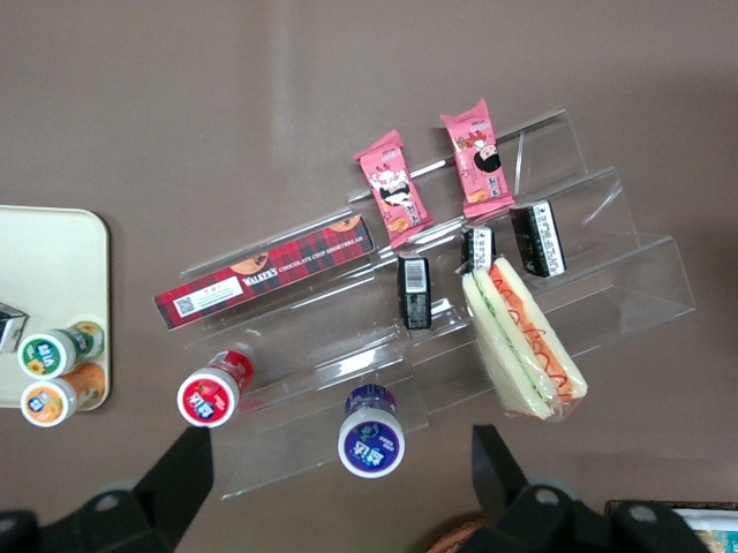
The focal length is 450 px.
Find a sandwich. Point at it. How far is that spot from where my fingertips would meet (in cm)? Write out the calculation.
Where the fingertips would meet: pixel (346, 429), depth: about 15.5 cm
Sandwich: pixel (536, 379), depth: about 34.6 cm
Forward = object depth - fingertip depth = 34.6 - 15.5 = 19.1 cm
Right of the fingertips: about 13.7 cm
Down from the fingertips: about 2.7 cm
Straight-line distance = sqrt(forward^2 + right^2 + down^2) = sqrt(19.1^2 + 13.7^2 + 2.7^2) = 23.7 cm
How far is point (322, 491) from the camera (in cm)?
60.9
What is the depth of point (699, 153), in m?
0.567
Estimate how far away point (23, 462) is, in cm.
60.0
